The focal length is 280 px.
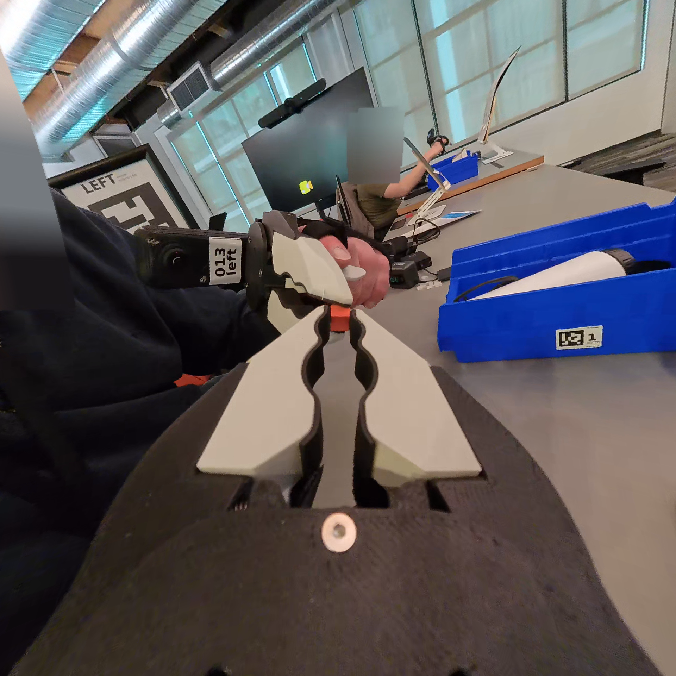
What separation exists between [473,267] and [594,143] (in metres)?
5.09

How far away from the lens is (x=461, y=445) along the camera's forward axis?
69 millimetres

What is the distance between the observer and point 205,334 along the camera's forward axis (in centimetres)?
41.6

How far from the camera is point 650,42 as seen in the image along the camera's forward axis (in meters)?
3.20

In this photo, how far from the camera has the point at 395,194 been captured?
1.97 meters

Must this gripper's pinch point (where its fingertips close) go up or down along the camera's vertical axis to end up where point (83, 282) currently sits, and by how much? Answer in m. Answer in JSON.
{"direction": "up", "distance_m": 0.044}

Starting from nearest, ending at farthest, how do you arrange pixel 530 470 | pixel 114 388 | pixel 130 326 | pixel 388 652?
pixel 388 652
pixel 530 470
pixel 114 388
pixel 130 326

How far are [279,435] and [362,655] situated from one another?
42 millimetres

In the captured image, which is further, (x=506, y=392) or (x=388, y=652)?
(x=506, y=392)

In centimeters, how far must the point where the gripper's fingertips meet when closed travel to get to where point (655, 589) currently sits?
25.4

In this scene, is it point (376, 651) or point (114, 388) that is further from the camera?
point (114, 388)

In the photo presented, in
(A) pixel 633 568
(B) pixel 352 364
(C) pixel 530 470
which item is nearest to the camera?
(C) pixel 530 470

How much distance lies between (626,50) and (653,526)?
5643 millimetres

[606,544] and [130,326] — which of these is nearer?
[606,544]

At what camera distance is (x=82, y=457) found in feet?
0.78

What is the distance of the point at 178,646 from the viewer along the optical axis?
1.50 inches

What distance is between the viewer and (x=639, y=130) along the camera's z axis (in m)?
3.55

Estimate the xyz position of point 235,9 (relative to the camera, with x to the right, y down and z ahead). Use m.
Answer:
(-1.313, -4.190, 3.616)

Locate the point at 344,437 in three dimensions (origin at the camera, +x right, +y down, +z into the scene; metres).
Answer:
(0.008, 0.130, 0.369)

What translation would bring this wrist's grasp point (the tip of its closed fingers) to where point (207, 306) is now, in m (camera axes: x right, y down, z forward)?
(-0.194, -0.032, 0.267)

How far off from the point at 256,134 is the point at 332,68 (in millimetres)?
1549

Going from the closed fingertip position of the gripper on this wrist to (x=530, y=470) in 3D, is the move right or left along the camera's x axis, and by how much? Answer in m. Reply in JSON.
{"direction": "right", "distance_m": 0.043}

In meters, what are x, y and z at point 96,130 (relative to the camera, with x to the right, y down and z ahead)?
(-3.650, -3.149, 4.295)

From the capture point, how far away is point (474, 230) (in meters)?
0.92

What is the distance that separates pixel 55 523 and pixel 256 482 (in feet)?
0.87

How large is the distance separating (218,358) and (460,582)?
17.87 inches

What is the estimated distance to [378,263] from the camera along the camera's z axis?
0.796ft
